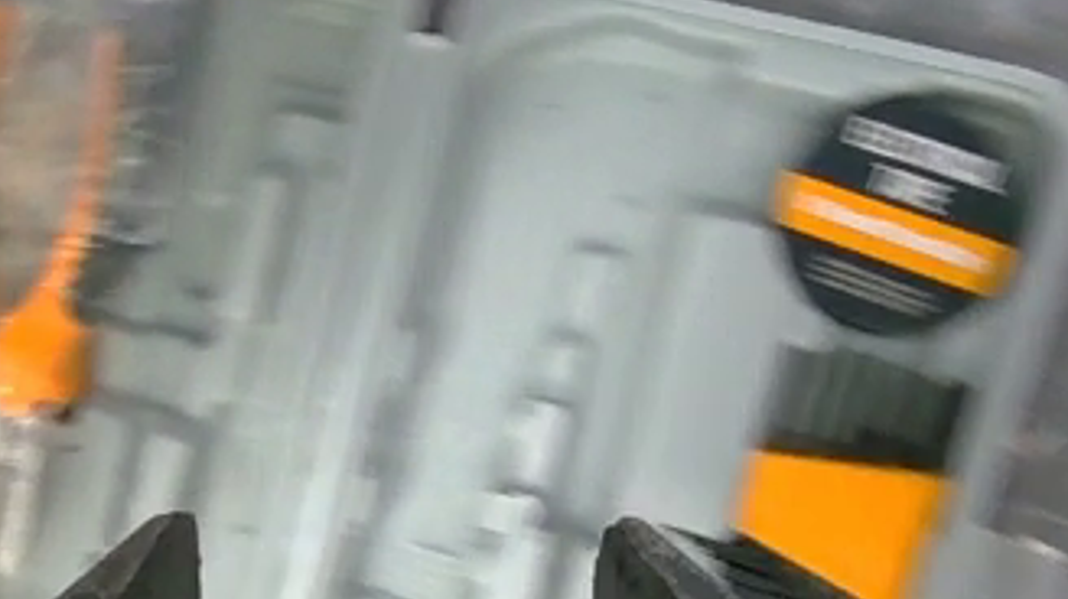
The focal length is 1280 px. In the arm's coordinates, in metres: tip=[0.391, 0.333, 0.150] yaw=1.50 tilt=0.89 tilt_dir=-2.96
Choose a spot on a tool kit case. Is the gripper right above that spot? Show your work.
Tool kit case: at (529, 275)
Where the gripper would land: (566, 462)
Gap right in the image: about -0.009 m
Gap up in the image: about 0.039 m
Image right, in the arm's axes = (cos(yaw), sin(yaw)) = (cos(1.50), sin(1.50)) = (0.071, 0.997)
Image up, in the arm's axes = (-sin(yaw), cos(yaw)) = (-0.997, 0.071)
Move = gap right * image right + gap up * image up = -0.009 * (0.071, 0.997) + 0.039 * (-0.997, 0.071) = (-0.040, -0.006) m
Goal = tip + move = (0.391, 0.333) + (-0.040, -0.006) = (0.351, 0.327) m
Distance to move = sqrt((-0.040)^2 + (-0.006)^2) = 0.040 m
Lined up (within 0.02 m)? 0.040 >= 0.02, so no
